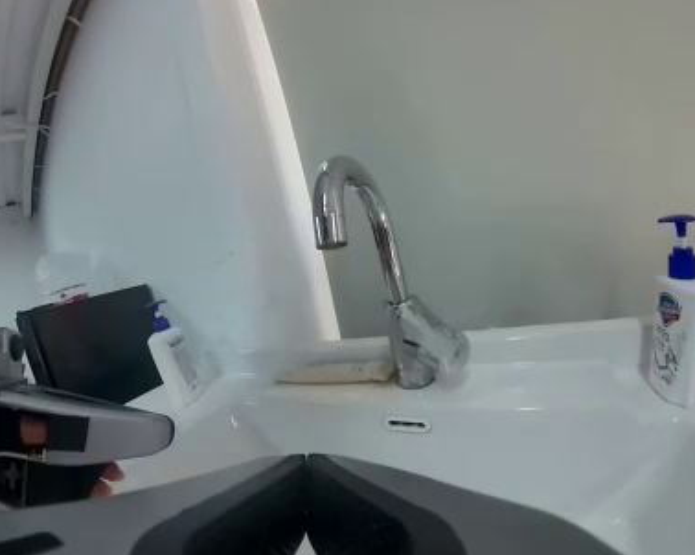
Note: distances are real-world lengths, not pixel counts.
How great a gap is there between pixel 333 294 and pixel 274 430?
0.310m

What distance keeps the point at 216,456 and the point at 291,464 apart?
0.379 m

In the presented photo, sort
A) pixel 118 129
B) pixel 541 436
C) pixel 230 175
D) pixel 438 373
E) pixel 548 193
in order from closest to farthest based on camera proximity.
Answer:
1. pixel 541 436
2. pixel 438 373
3. pixel 548 193
4. pixel 230 175
5. pixel 118 129

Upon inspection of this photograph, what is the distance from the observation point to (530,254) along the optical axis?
0.418 m

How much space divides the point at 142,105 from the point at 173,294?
53.7cm

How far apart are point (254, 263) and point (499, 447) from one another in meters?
0.457

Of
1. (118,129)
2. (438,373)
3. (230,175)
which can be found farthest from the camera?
(118,129)

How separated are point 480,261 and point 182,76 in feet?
2.372

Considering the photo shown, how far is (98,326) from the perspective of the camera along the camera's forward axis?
604 millimetres

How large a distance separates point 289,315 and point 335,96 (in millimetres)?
448

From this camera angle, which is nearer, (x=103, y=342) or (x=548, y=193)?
(x=548, y=193)

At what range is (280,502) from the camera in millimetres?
71

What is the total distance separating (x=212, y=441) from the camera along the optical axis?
0.358 m

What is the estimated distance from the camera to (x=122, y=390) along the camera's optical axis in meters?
0.620

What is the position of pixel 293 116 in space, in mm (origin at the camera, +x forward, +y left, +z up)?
(568, 111, 356)

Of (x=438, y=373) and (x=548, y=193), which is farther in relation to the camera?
(x=548, y=193)

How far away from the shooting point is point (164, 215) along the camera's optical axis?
606 millimetres

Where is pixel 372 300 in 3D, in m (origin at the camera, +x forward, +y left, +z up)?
(0.559, -0.050, -0.046)

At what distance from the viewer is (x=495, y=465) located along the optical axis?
235 mm

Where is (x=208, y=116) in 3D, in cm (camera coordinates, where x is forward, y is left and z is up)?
(48.0, 26.5, 32.8)

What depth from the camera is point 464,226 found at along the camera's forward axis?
0.459 metres

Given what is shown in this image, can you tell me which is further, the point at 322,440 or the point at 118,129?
the point at 118,129

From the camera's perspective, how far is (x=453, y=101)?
42.9cm
